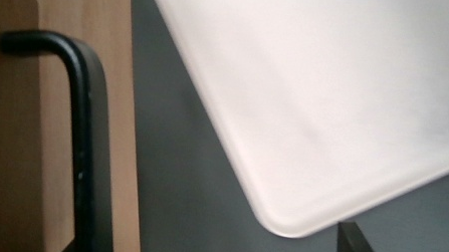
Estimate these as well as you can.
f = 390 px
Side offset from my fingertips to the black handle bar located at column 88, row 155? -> The left/right displacement of the black handle bar located at column 88, row 155 relative to the tool tip is 40 millimeters to the left.
